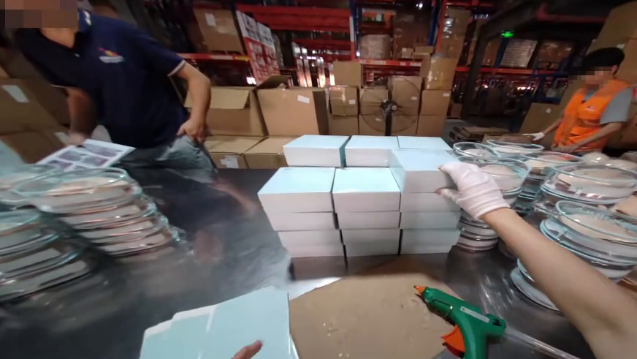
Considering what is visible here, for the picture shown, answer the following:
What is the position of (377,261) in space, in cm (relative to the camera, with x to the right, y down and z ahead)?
(13.9, 26.4, 52.7)

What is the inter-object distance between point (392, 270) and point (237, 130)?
152.5 centimetres

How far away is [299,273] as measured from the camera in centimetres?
58.7

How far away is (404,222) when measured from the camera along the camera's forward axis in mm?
453

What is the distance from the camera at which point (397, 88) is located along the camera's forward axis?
2378mm

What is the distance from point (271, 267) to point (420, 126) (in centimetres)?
245.0

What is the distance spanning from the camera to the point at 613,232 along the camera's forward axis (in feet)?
0.987

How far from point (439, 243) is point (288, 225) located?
34.0 cm

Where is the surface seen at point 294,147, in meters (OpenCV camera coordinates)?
(-0.047, -0.090, 0.558)

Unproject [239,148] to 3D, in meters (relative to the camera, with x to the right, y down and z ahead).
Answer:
(-0.448, -0.240, 1.642)

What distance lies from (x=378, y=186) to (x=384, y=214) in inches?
3.13

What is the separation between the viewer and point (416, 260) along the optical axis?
50.5cm

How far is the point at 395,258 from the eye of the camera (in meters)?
0.523

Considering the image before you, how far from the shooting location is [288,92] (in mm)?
1678

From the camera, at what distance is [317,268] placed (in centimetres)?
58.0

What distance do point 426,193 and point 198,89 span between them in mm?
932

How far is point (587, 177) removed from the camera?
0.352 metres
